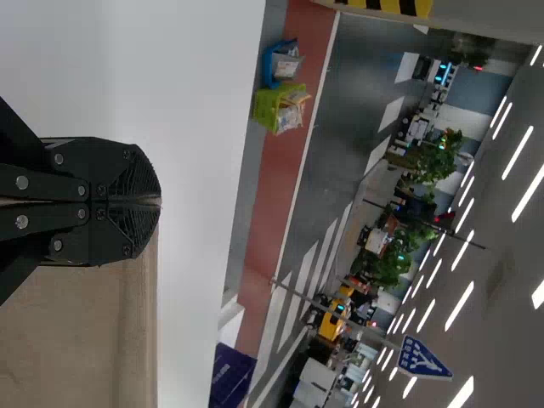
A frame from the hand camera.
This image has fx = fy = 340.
Query: the depth at the spot at pixel (472, 225) (cm)? Reply in plain English.
Result: I'd estimate 851 centimetres.
Query: Which is nearest the camera out of the spot at pixel (283, 58) and the spot at pixel (377, 189)? Reply in plain English.
Result: The spot at pixel (283, 58) is closest.
Query: Estimate depth: the spot at pixel (350, 383). (Unit: cm) Reply in plain English.
Result: That's 998 centimetres.
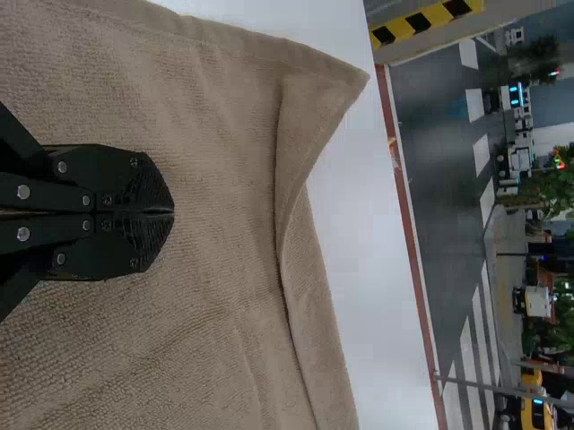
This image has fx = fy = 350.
Query: the depth at the spot at pixel (192, 242) (cm)? Reply in plain English.
Result: I'd estimate 23 centimetres.
Query: Which is nearest the camera out of the spot at pixel (164, 163) and the spot at pixel (444, 341)? Reply in plain English.
Result: The spot at pixel (164, 163) is closest.
Query: Estimate depth: the spot at pixel (435, 377). (Unit: cm) Reply in plain English.
Result: That's 319 centimetres.
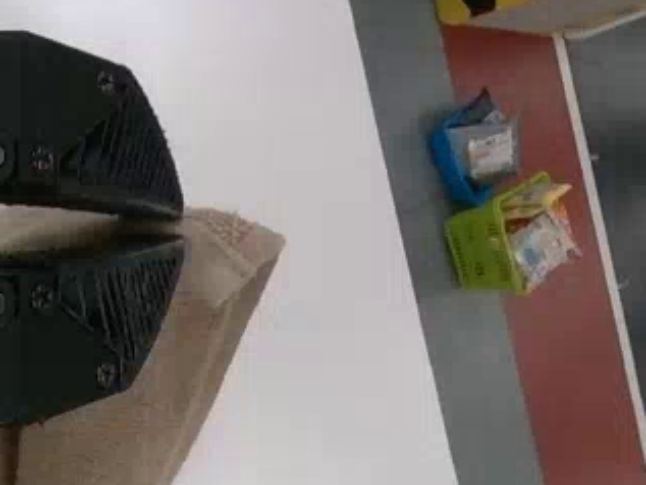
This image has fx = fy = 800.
Query: the depth at the spot at pixel (486, 145) (cm)? Reply in plain English.
Result: I'd estimate 208 centimetres.
Query: Which is nearest the camera out of the spot at pixel (494, 58) and the spot at pixel (508, 272)? Reply in plain English.
Result: The spot at pixel (508, 272) is closest.
Query: Estimate depth: the spot at pixel (424, 227). (Unit: cm) Reply in plain English.
Result: That's 202 centimetres.
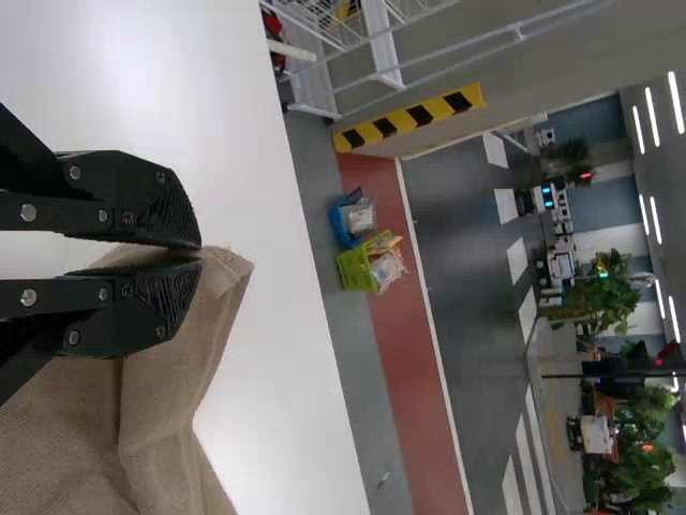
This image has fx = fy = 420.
Query: the depth at the spot at pixel (453, 223) (cm)? Reply in plain English.
Result: I'd estimate 408 centimetres.
Query: Which is nearest the camera out of the spot at pixel (599, 215) and the spot at pixel (472, 313)? Reply in plain English.
Result: The spot at pixel (472, 313) is closest.
Query: Estimate depth: the spot at pixel (501, 452). (Unit: cm) Reply in plain English.
Result: That's 418 centimetres.
